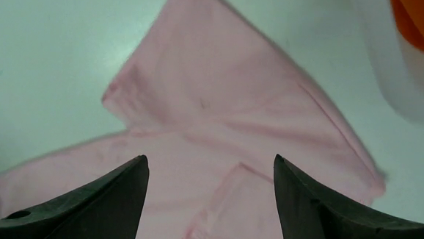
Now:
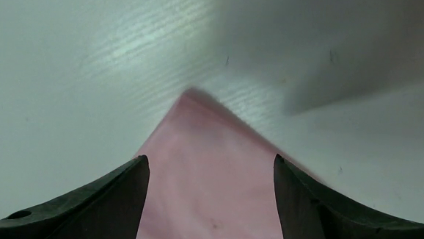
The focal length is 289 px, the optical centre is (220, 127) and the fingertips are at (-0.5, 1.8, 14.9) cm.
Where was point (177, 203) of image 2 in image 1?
[174, 84]
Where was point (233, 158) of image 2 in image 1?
[219, 34]
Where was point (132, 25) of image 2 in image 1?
out of view
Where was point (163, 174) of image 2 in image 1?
[164, 56]
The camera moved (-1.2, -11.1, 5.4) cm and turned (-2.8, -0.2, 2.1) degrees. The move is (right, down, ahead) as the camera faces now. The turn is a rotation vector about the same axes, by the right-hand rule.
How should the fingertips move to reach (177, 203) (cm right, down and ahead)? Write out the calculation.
Match in image 1: (174, 84)
Lens distortion: small
Without the rotation = (174, 84) rotated by (2.8, 0.2, -2.1) degrees = (173, 71)
Disparity in y = 71 − 203 = -132 px
Pixels from centre = 71 − 127 = -56 px
Depth = (focal length × move down − pixels from centre × move ahead) / disparity = (289 × (-11.1) − (-56) × 5.4) / (-132) = (-3207.9 − (-302.4)) / (-132) = -2905.5 / (-132) = 22.0 cm
Right of the camera = (x − centre x) × depth / focal length = (177 − 220) × 22.0 / 289 = -3.3 cm
Down from the camera = (y − centre y) × depth / focal length = (203 − 127) × 22.0 / 289 = 5.8 cm
Offset = (right, down, depth) − fingertips = (-3.3, 5.8, 22.0) − (-0.5, 1.8, 14.9) = (-2.8, 4.0, 7.1) cm
If I closed now, would that point be between the fingertips? no
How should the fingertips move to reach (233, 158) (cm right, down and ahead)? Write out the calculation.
Match in image 1: (219, 34)
Lens distortion: small
Without the rotation = (219, 34) rotated by (2.8, 0.2, -2.1) degrees = (216, 18)
Disparity in y = 18 − 158 = -140 px
Pixels from centre = 18 − 127 = -109 px
Depth = (focal length × move down − pixels from centre × move ahead) / disparity = (289 × (-11.1) − (-109) × 5.4) / (-140) = (-3207.9 − (-588.6)) / (-140) = -2619.3 / (-140) = 18.7 cm
Right of the camera = (x − centre x) × depth / focal length = (233 − 220) × 18.7 / 289 = 0.8 cm
Down from the camera = (y − centre y) × depth / focal length = (158 − 127) × 18.7 / 289 = 2.0 cm
Offset = (right, down, depth) − fingertips = (0.8, 2.0, 18.7) − (-0.5, 1.8, 14.9) = (1.3, 0.2, 3.8) cm
If I closed now, would that point be between the fingertips? no
